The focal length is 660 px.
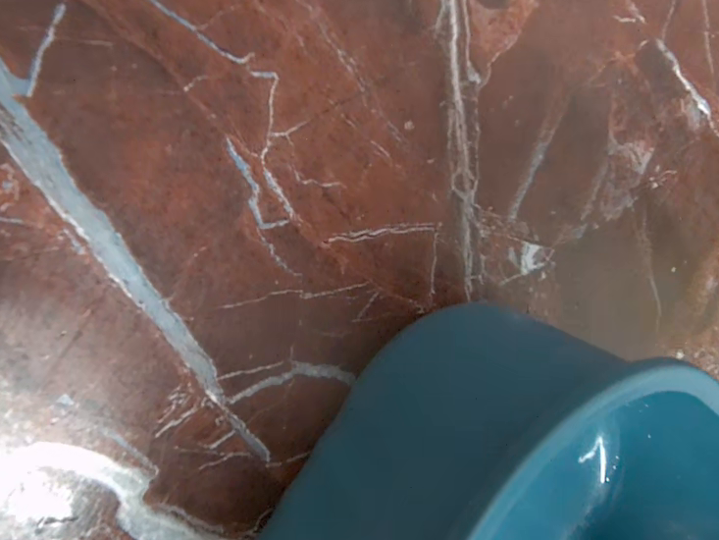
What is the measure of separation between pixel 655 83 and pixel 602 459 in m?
0.123

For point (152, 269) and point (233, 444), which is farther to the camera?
point (233, 444)

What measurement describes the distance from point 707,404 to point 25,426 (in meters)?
0.161

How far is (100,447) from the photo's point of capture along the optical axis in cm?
15.2

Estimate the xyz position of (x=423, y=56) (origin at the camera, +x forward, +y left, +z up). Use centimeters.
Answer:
(16.3, -1.5, 4.9)

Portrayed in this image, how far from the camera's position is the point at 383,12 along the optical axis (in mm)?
153

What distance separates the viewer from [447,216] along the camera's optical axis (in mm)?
185

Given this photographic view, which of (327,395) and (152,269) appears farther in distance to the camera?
(327,395)

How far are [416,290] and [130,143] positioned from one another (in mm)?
89

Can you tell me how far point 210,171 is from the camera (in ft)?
0.472

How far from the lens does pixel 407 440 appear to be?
6.32 inches

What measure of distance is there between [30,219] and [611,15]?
16.3 centimetres

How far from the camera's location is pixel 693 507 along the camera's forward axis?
0.776 ft

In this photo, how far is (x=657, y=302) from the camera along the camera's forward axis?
25.5 cm

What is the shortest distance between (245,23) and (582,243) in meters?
0.133

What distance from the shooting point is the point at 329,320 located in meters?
0.175

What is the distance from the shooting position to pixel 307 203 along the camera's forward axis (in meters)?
0.160

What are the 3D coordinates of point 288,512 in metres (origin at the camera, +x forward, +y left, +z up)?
(0.174, 0.019, -0.059)

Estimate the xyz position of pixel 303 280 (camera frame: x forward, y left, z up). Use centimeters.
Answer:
(16.7, 1.5, -0.2)

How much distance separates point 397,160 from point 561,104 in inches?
2.25
